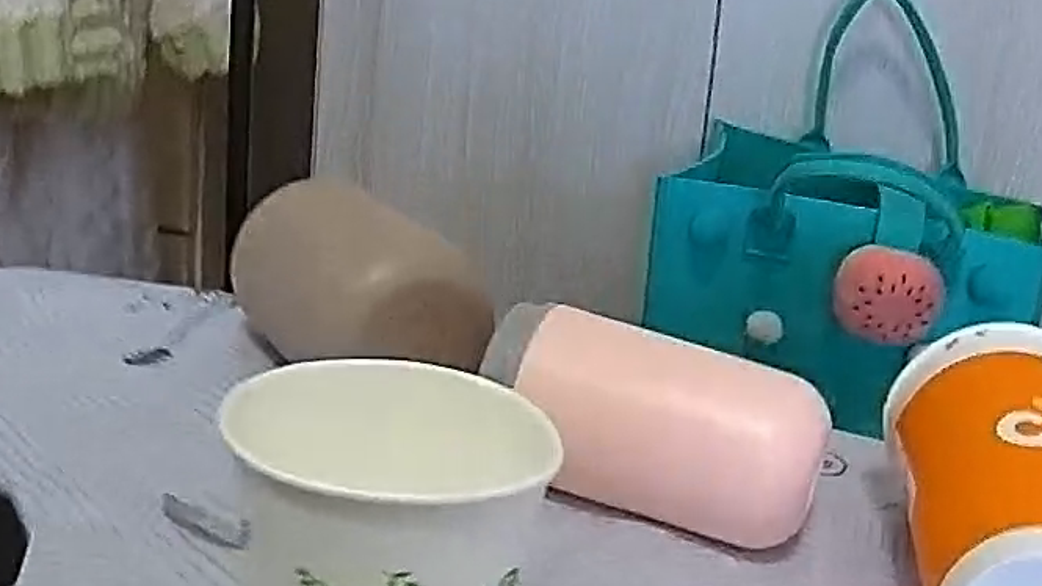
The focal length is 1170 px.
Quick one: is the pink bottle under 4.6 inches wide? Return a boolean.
true

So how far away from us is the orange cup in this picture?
12.9 inches

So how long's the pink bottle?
4.4 inches

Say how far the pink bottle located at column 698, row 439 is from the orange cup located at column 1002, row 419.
3.9 inches

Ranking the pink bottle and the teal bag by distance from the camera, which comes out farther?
the teal bag

